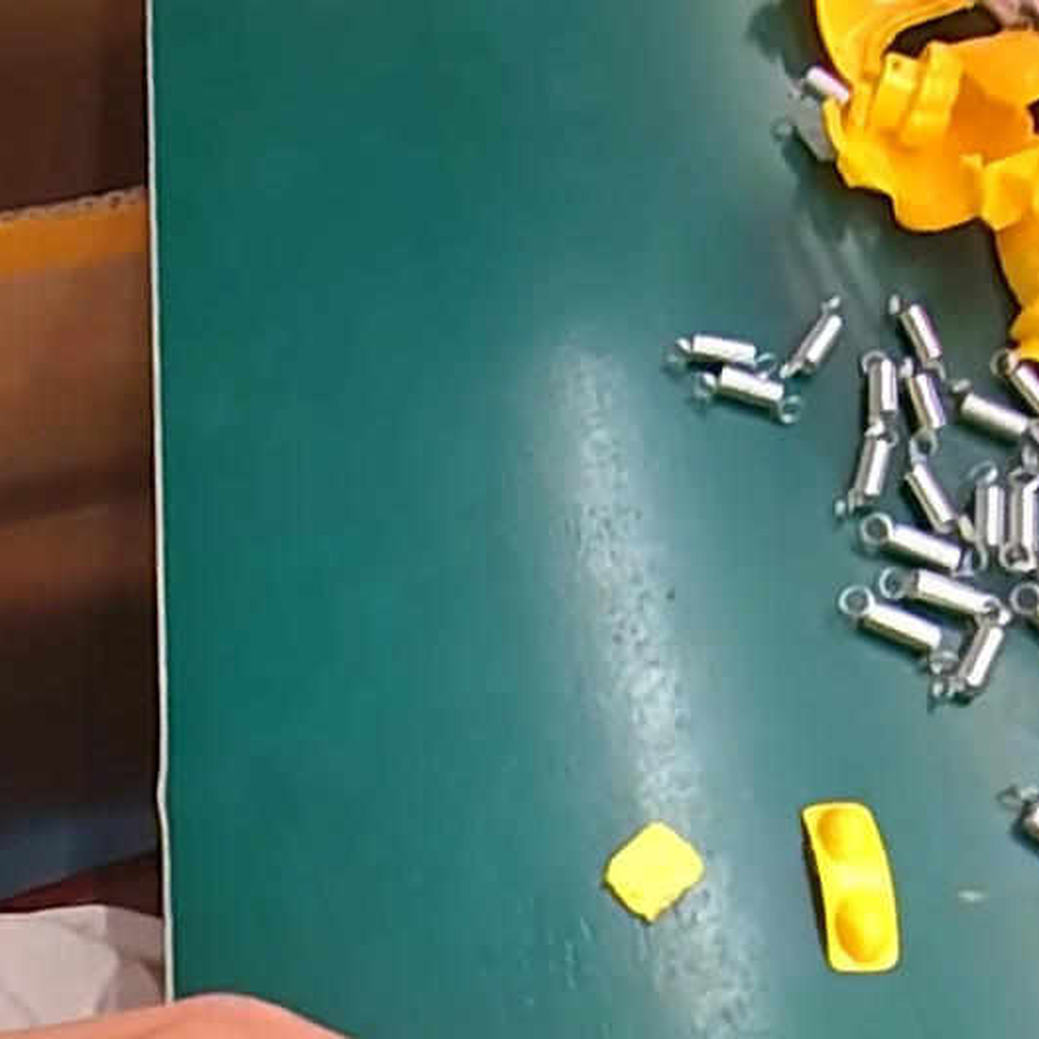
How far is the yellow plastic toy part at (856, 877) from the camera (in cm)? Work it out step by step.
Endpoints: (839, 801), (869, 974)
Physical size ≈ 3.5 cm
Apparent size = sqrt((869 - 839)^2 + (974 - 801)^2) = 176 px
Focal length ≈ 1260 px
Depth = focal length * physical size / apparent size = 1260 * 3.5 / 176 = 25.1 cm
